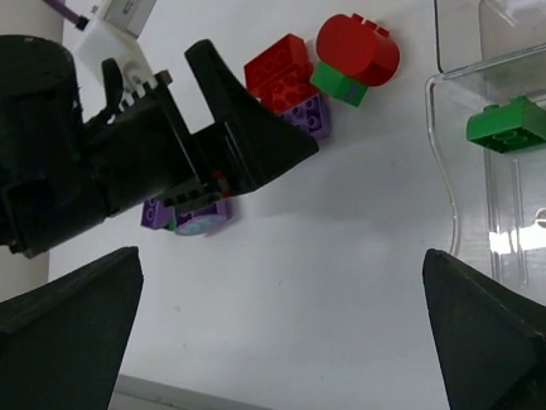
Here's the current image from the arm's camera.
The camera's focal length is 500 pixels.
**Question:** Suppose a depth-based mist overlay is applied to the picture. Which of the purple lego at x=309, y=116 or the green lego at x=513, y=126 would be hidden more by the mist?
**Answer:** the purple lego

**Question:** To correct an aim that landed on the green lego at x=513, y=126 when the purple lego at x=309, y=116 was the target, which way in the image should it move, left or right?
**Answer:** left

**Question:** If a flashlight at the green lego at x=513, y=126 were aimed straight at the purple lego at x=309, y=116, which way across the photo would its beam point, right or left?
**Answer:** left

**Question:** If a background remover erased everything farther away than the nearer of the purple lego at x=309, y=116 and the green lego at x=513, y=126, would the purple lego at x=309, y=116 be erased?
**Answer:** yes

